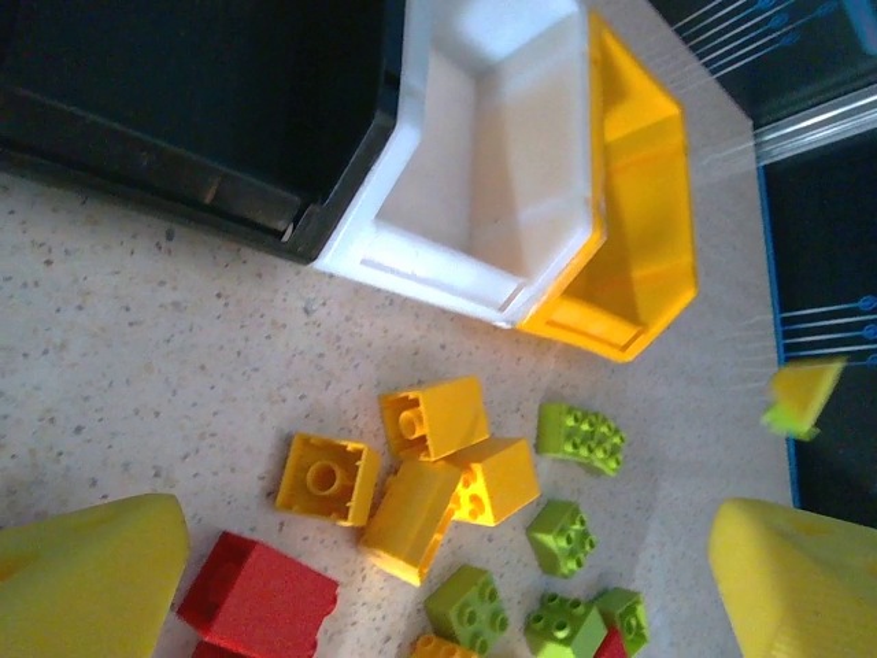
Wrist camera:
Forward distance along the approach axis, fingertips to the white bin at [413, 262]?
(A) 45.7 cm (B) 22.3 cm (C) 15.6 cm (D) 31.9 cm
C
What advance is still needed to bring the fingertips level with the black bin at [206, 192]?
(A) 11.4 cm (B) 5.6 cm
A
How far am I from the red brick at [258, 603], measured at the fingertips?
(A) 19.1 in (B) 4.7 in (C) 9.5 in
B
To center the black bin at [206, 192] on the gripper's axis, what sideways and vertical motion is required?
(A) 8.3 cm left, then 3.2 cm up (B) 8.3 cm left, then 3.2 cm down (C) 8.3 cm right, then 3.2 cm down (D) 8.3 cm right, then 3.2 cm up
A
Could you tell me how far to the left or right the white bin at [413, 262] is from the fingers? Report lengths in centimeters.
1.5 cm left
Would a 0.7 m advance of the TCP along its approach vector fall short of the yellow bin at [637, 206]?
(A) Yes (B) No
B
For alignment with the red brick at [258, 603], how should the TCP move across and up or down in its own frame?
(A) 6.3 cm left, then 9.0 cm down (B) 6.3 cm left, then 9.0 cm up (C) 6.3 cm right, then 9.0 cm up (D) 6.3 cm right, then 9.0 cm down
A
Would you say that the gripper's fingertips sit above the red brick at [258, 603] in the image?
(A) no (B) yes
B
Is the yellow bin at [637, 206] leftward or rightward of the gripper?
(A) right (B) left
A
